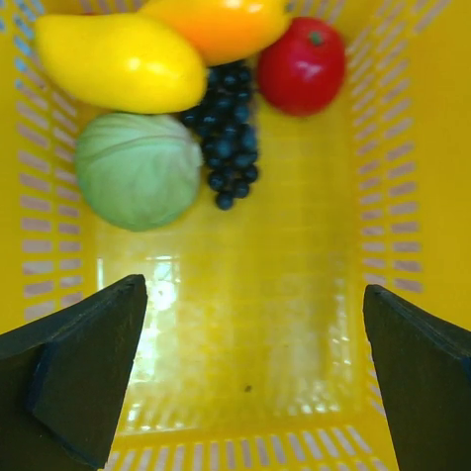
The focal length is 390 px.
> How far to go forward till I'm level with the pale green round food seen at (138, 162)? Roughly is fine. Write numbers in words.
one hundred forty-three millimetres
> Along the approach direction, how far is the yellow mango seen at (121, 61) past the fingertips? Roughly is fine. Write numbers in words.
one hundred eighty millimetres
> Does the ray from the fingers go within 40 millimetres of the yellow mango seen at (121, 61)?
no
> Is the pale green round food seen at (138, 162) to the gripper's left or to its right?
left
